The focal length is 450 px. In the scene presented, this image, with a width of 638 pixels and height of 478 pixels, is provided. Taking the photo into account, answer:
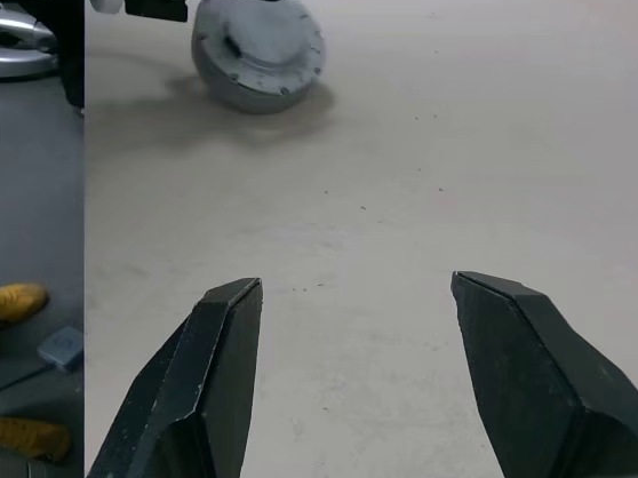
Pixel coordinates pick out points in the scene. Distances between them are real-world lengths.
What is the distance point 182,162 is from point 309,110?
10.1 cm

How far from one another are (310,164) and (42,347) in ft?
2.732

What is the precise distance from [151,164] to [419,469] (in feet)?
0.678

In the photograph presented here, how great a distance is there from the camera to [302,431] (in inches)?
6.43

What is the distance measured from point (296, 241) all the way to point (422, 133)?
14.0 cm

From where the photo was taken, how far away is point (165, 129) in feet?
0.918

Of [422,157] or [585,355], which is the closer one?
[585,355]

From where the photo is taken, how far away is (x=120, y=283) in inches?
7.92

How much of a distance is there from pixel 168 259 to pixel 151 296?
2.3cm

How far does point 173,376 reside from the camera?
0.213 feet

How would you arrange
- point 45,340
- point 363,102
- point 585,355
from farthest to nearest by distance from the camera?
point 45,340, point 363,102, point 585,355

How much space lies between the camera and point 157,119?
0.939ft

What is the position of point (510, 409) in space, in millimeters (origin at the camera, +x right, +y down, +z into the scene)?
(32, 29, 75)

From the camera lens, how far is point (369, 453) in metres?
0.161

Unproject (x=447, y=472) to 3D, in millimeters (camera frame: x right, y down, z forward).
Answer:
(46, 83, 159)

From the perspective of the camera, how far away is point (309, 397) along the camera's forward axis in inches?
6.82

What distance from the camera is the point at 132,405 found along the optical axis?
62 millimetres

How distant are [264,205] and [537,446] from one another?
195 mm

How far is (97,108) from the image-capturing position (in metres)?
0.286

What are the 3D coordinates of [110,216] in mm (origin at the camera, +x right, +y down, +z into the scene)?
(-107, -11, 227)

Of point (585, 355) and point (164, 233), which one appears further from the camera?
point (164, 233)

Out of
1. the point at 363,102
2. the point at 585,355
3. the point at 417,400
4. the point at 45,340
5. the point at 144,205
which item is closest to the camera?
the point at 585,355

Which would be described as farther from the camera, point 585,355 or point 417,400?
point 417,400
